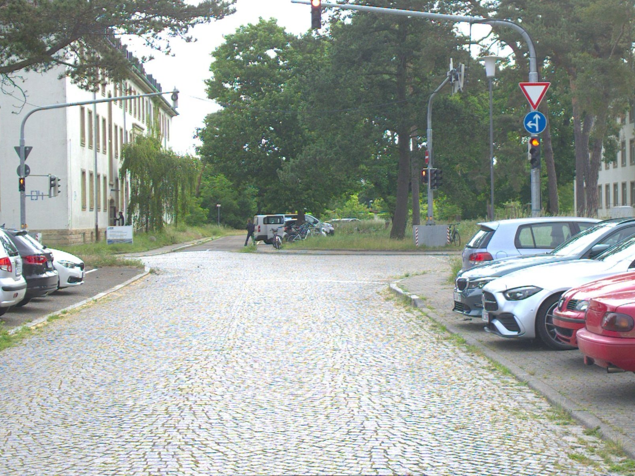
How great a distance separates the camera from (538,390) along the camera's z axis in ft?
41.2

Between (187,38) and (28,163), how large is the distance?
95.8 feet

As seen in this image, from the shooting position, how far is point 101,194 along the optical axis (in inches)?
2989

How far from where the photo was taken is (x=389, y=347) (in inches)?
627

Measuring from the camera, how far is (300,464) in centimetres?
850

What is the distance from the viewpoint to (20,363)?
1502 cm

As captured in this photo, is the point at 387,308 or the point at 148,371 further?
the point at 387,308

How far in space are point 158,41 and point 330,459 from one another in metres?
32.3

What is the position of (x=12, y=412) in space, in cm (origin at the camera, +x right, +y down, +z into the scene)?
(-244, 139, 1091)

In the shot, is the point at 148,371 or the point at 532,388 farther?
the point at 148,371

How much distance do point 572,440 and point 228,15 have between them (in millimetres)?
32012

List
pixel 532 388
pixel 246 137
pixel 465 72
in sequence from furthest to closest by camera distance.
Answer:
pixel 246 137 > pixel 465 72 > pixel 532 388

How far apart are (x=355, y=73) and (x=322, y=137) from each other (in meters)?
11.8

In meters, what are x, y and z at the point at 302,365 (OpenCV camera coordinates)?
(-0.16, 1.29, 13.94)

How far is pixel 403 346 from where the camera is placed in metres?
16.1

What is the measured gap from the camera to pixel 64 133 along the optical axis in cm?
6868

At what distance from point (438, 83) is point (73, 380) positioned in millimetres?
52858

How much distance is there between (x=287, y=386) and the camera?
39.6 ft

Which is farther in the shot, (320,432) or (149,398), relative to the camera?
(149,398)

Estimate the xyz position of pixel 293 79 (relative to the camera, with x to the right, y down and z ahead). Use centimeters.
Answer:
(-139, -888, 7694)

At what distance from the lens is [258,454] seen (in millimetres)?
8845

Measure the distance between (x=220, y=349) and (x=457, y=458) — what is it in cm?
722

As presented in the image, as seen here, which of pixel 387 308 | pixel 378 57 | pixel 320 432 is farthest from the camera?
pixel 378 57
